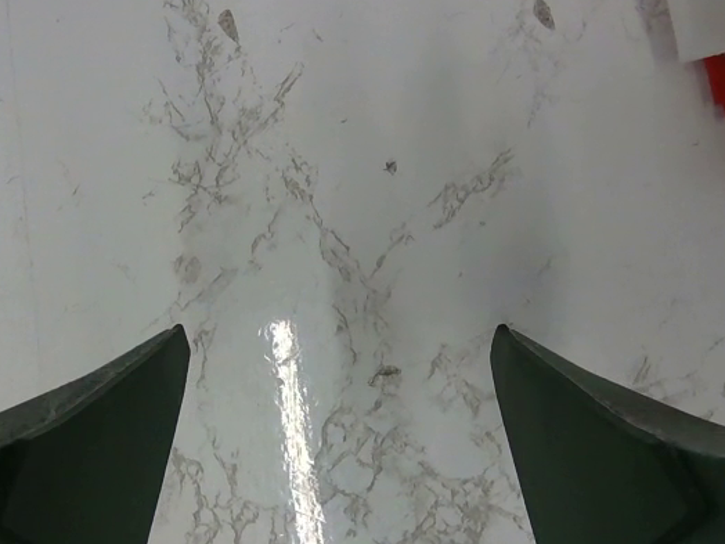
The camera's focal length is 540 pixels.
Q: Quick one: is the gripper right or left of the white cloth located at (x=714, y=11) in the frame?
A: left
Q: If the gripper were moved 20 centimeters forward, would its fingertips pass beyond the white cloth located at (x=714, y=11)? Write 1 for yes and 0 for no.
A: 1
